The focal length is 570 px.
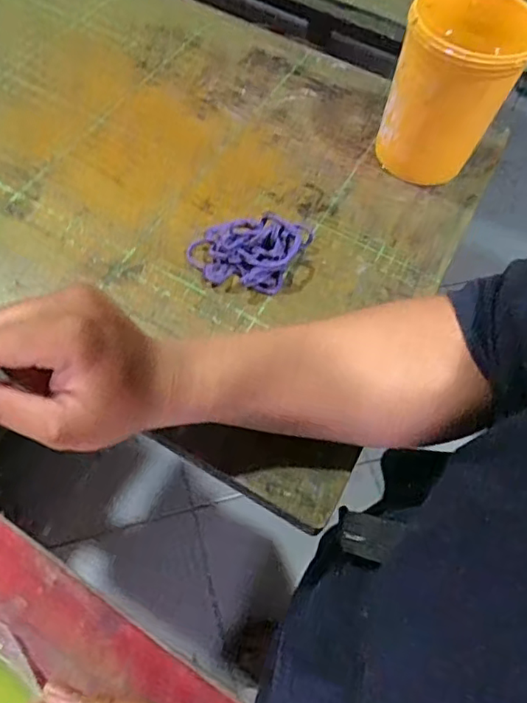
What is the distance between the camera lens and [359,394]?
1.046 feet

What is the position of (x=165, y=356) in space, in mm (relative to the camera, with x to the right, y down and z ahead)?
(-51, 2, 295)

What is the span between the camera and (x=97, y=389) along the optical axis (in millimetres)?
264

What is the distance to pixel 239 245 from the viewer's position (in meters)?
0.40

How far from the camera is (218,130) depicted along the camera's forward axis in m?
0.48

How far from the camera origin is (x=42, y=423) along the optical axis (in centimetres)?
26.4

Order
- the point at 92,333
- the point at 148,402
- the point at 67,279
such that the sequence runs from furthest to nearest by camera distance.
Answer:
the point at 67,279 → the point at 148,402 → the point at 92,333

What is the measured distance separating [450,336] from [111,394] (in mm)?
186

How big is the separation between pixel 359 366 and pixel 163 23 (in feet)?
1.40

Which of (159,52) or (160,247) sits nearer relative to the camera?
(160,247)

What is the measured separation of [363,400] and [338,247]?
15.5cm

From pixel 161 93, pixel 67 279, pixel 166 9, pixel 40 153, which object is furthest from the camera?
pixel 166 9

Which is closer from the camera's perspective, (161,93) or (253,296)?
(253,296)

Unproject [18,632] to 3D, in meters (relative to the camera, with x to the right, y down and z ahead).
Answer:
(-0.109, 0.124, 0.260)

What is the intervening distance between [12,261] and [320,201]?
0.24 m

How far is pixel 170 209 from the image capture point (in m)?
0.43

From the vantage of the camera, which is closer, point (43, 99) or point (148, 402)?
point (148, 402)

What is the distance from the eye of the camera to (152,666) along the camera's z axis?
0.27 metres

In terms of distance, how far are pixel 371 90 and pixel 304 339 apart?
1.088 feet

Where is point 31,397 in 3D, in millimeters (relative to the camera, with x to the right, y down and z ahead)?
(-109, 21, 267)

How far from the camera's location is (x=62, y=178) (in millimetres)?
432

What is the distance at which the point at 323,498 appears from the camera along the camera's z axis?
13.43 inches

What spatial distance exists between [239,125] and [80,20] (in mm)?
210
